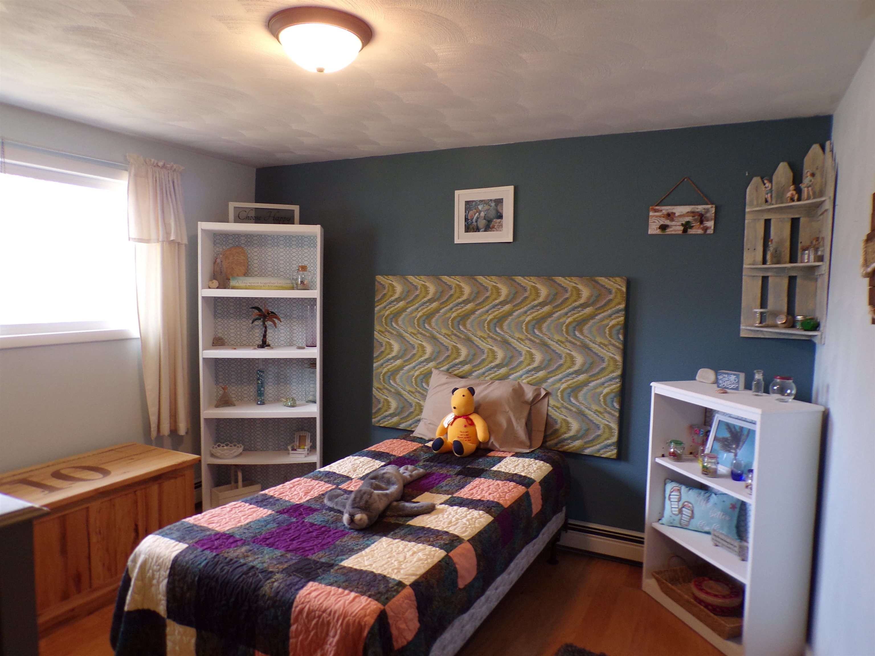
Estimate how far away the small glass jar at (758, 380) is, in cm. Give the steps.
Opposite edges: (758, 369), (757, 395)
Actual size ≈ 12.2 cm
Size in the image = √((758 − 757)² + (395 − 369)²) = 26 px
Focal length ≈ 610 px
Depth = focal length × actual size ÷ size in the image = 610 × 12.2 ÷ 26 = 286.2 cm
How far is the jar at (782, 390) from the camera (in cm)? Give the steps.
Opposite edges: (769, 389), (796, 389)
Actual size ≈ 11.7 cm
Size in the image = 796 − 769 = 27 px
Depth = focal length × actual size ÷ size in the image = 610 × 11.7 ÷ 27 = 264.3 cm
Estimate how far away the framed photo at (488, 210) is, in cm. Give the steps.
Opposite edges: (454, 214), (513, 214)
Actual size ≈ 35.8 cm
Size in the image = 513 − 454 = 59 px
Depth = focal length × actual size ÷ size in the image = 610 × 35.8 ÷ 59 = 370.1 cm
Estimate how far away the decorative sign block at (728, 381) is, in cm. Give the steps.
Opposite edges: (716, 378), (744, 382)
Actual size ≈ 13.7 cm
Size in the image = √((744 − 716)² + (382 − 378)²) = 28 px
Depth = focal length × actual size ÷ size in the image = 610 × 13.7 ÷ 28 = 298.5 cm
